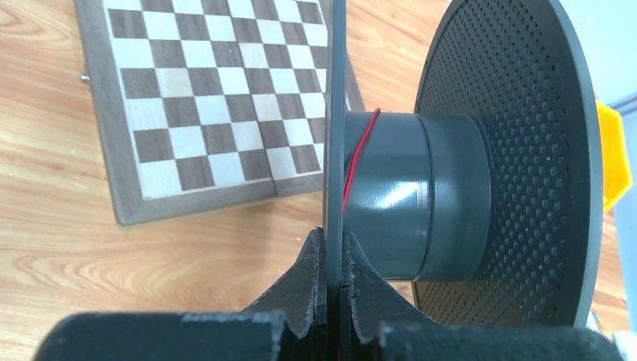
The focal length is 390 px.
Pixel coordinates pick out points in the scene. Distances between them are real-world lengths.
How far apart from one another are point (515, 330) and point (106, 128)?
14.83 inches

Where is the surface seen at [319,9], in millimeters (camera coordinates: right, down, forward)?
(2, -214, 500)

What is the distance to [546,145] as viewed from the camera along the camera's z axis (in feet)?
0.409

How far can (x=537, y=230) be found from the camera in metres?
0.125

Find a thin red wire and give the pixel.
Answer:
(357,154)

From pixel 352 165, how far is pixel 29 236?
30.2cm

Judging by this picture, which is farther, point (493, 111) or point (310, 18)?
point (310, 18)

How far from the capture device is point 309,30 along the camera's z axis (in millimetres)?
482

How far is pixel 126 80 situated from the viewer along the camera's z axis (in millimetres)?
367

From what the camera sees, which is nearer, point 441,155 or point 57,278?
point 441,155

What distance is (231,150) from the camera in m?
0.392

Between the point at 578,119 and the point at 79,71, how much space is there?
0.406 metres

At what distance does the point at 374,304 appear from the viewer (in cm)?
8.2

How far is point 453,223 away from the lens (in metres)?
0.151

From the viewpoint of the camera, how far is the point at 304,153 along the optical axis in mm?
428

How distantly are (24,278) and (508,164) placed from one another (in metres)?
0.354

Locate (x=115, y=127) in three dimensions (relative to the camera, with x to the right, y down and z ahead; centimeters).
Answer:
(-17.6, -4.6, 35.1)

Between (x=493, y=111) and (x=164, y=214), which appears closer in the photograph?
(x=493, y=111)
